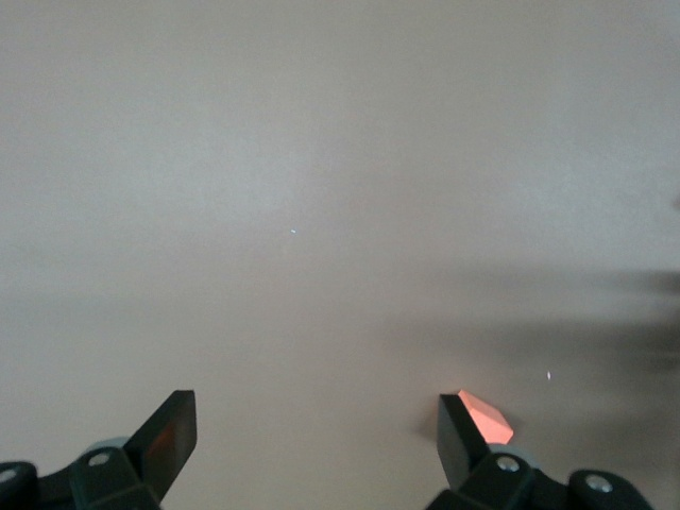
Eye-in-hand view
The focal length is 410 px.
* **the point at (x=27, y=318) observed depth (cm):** 58.9
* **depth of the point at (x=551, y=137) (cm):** 53.3
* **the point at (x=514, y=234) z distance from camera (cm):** 54.7
